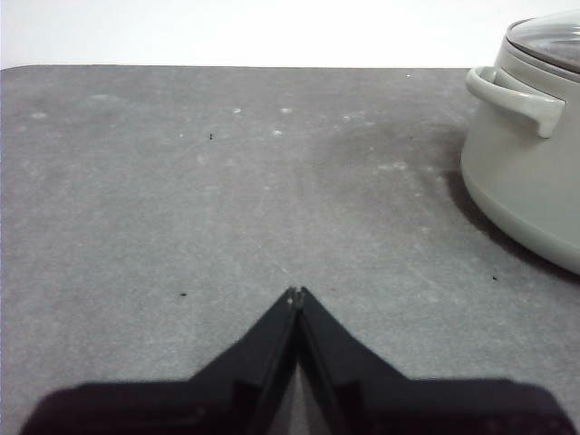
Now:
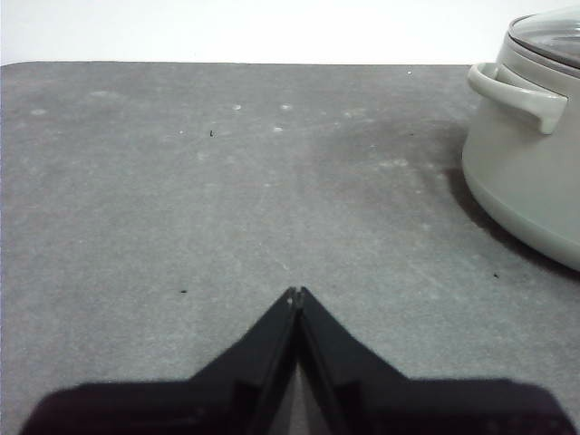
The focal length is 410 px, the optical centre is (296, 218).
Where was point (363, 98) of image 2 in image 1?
[363, 101]
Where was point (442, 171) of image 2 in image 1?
[441, 174]
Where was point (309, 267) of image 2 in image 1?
[308, 270]
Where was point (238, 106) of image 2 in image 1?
[238, 109]
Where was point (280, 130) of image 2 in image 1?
[280, 133]
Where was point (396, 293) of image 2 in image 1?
[395, 296]
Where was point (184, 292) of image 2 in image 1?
[184, 295]
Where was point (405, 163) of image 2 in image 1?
[404, 166]
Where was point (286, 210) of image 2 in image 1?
[286, 213]
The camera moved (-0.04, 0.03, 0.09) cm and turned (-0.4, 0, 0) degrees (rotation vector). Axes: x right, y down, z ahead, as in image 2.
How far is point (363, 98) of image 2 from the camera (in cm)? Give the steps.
Match in image 1: (363, 101)
Lens distortion: small
With the camera's turn undone = (363, 101) rotated by (0.4, 0, 0) degrees = (363, 98)
Parallax in x = 363 - 363 = 0 px, too small to triangulate
Depth ~ 57.6 cm
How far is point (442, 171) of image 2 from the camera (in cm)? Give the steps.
Match in image 1: (441, 174)
Lens distortion: small
With the camera's turn undone = (441, 174) rotated by (0.4, 0, 0) degrees = (441, 171)
Parallax in x = 441 - 442 = -1 px, too small to triangulate
Depth ~ 41.5 cm
